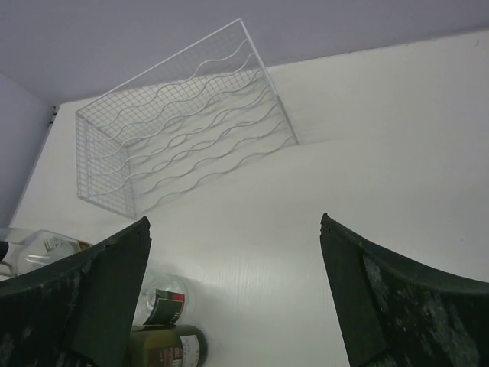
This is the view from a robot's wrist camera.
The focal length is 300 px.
Measured from the camera, the bottle located at (155,345) is 35.7 cm away.
In the photo, the bottle located at (155,345) is found to the left of the gripper.
